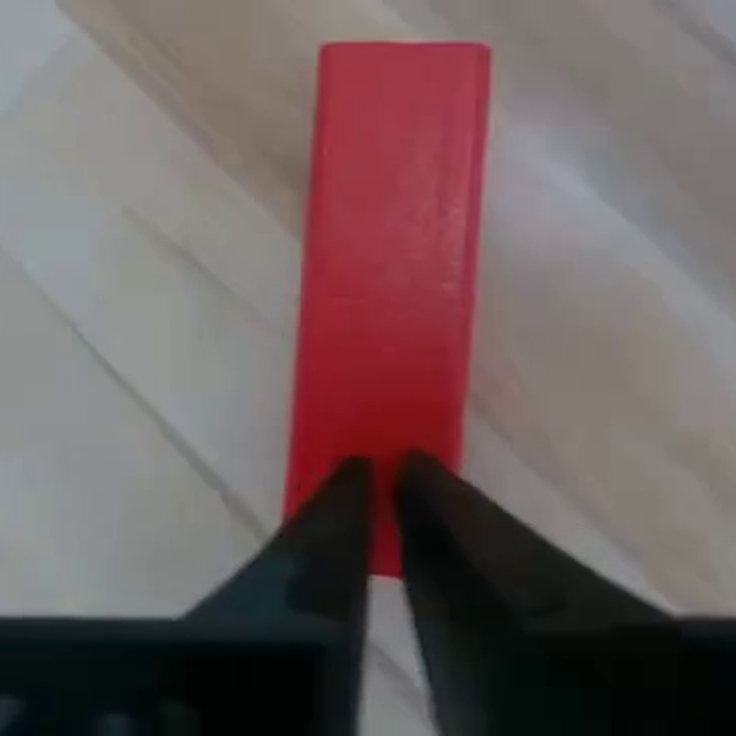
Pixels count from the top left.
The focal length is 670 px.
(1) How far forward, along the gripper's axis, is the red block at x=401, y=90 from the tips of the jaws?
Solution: 1.0 cm
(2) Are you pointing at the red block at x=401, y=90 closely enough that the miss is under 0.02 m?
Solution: nope
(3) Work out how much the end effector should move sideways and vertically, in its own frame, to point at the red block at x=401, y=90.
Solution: 0.1 cm right / 6.0 cm up
